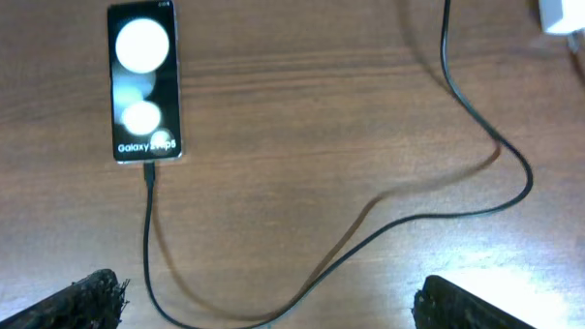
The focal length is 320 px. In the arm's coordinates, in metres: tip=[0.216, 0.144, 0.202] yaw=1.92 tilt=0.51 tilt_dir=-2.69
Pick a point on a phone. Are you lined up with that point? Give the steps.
Phone: at (146, 139)
Spot straight below the gripper: (286, 225)
Offset right in the picture ≈ -0.140 m
Offset up in the picture ≈ 0.085 m
Picture right, in the arm's axes = (cos(yaw), sin(yaw)) = (cos(1.92), sin(1.92)) = (-0.342, 0.940)
Picture up, in the arm's axes = (-sin(yaw), cos(yaw)) = (-0.940, -0.342)
Move = offset right × picture right + offset up × picture up = -0.140 × (-0.342, 0.940) + 0.085 × (-0.940, -0.342) = (-0.032, -0.161) m
New position = tip + move = (0.216, 0.144) + (-0.032, -0.161) = (0.184, -0.017) m
Length of the move = √((-0.032)² + (-0.161)²) = 0.164 m
Lined up (within 0.02 m)? 0.164 ≥ 0.02, so no
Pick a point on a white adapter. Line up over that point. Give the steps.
White adapter: at (560, 25)
Spot straight below the gripper: (286, 225)
Offset right in the picture ≈ 0.258 m
Offset up in the picture ≈ 0.189 m
Picture right, in the arm's axes = (cos(yaw), sin(yaw)) = (cos(1.92), sin(1.92)) = (-0.342, 0.940)
Picture up, in the arm's axes = (-sin(yaw), cos(yaw)) = (-0.940, -0.342)
Move = offset right × picture right + offset up × picture up = 0.258 × (-0.342, 0.940) + 0.189 × (-0.940, -0.342) = (-0.266, 0.178) m
New position = tip + move = (0.216, 0.144) + (-0.266, 0.178) = (-0.050, 0.322) m
Length of the move = √((-0.266)² + 0.178²) = 0.320 m
Lined up to begin with (within 0.02 m)? 0.320 ≥ 0.02, so no
